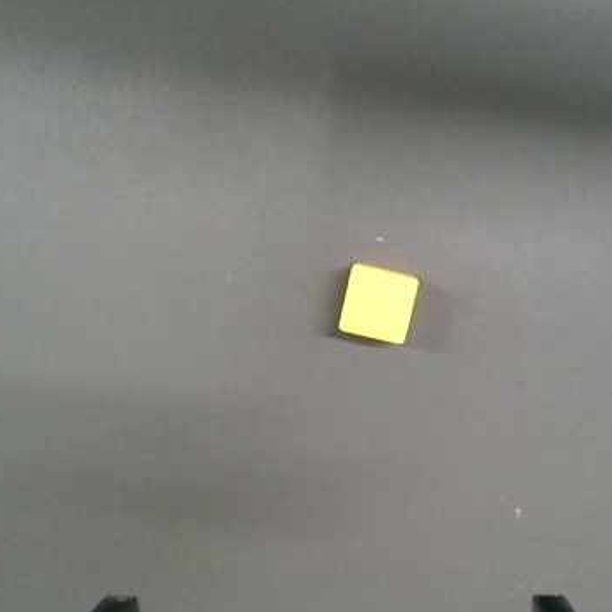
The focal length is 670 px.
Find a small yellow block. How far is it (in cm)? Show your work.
Location: (380, 302)
Opposite edges: (370, 336), (386, 269)
Apparent span = √((386 - 370)² + (336 - 269)²) = 69 px
Real span ≈ 5.0 cm
Distance = focal length · real span / apparent span = 670 · 5.0 / 69 = 48.6 cm
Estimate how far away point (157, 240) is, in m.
0.532
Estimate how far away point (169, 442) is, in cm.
56.5
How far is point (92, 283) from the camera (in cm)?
53.9
